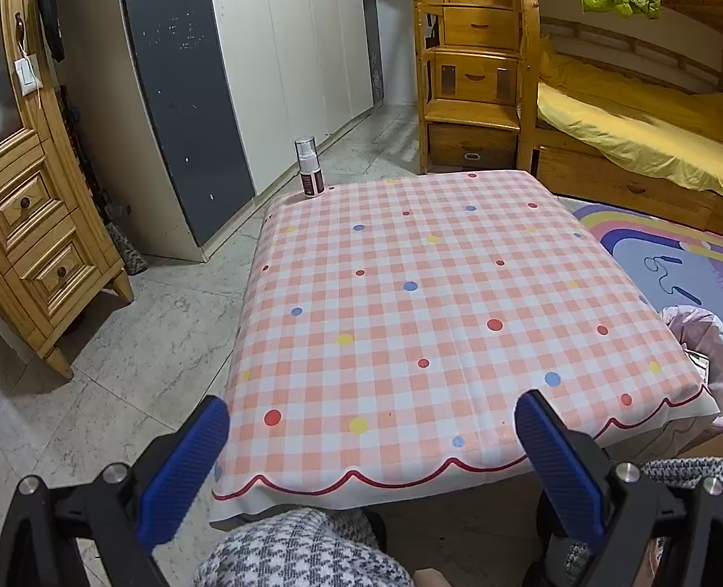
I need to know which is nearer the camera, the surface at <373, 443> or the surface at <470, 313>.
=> the surface at <373, 443>
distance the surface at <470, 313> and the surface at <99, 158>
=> 1364 mm
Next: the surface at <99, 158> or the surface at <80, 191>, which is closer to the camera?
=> the surface at <80, 191>
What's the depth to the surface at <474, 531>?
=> 508 mm
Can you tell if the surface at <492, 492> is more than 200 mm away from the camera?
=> yes
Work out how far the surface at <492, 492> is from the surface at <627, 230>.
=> 1157 mm
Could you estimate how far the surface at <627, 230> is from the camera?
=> 1104 mm
